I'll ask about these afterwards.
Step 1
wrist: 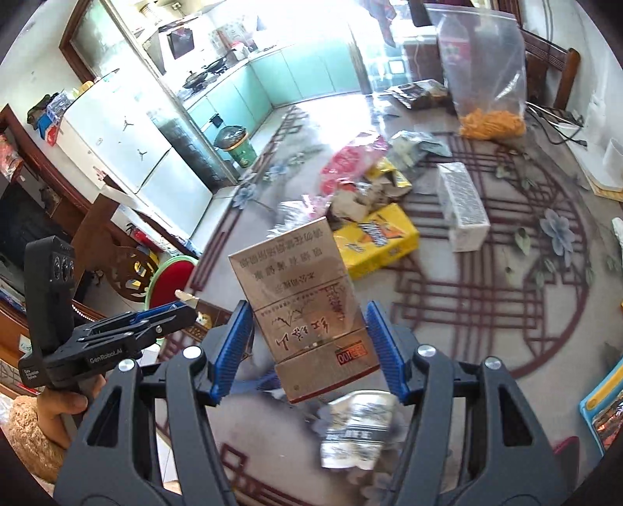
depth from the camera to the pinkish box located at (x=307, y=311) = 118 millimetres
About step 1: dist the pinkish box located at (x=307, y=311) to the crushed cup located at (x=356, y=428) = 151 millimetres
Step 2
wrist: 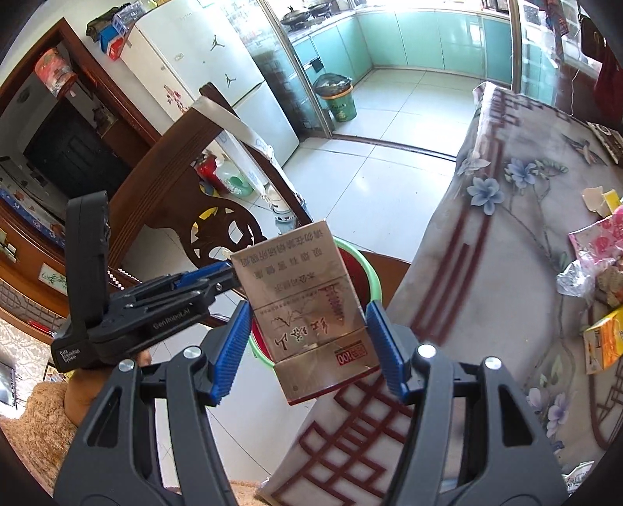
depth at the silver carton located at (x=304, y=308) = 118 millimetres
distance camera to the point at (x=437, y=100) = 1489 millimetres
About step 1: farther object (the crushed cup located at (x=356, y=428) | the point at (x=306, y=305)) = the crushed cup located at (x=356, y=428)
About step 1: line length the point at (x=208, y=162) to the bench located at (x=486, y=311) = 2055 millimetres
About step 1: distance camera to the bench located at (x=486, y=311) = 209 millimetres
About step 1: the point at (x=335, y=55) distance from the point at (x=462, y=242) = 2500 millimetres
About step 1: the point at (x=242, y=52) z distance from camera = 2189 millimetres
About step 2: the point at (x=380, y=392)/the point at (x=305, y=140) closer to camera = the point at (x=380, y=392)
